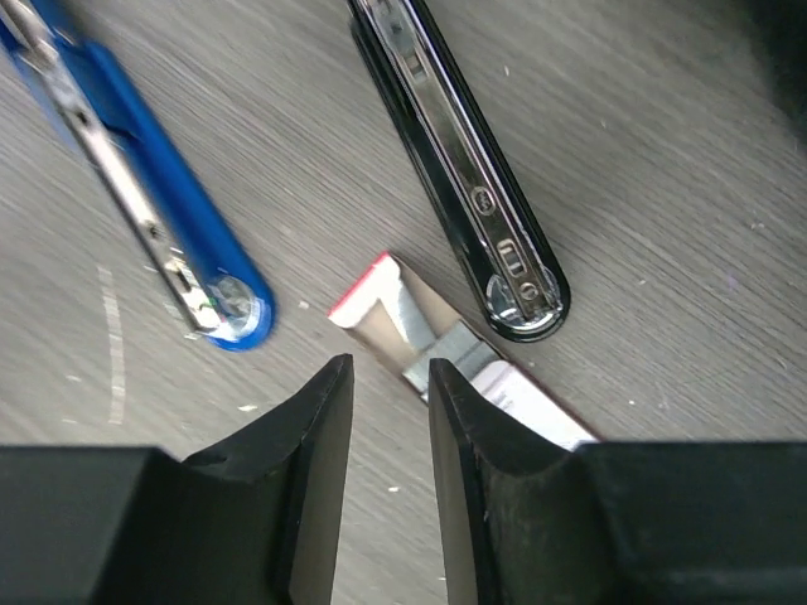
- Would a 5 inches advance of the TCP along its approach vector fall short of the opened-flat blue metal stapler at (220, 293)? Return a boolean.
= false
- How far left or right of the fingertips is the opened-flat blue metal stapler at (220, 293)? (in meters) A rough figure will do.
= left by 0.08
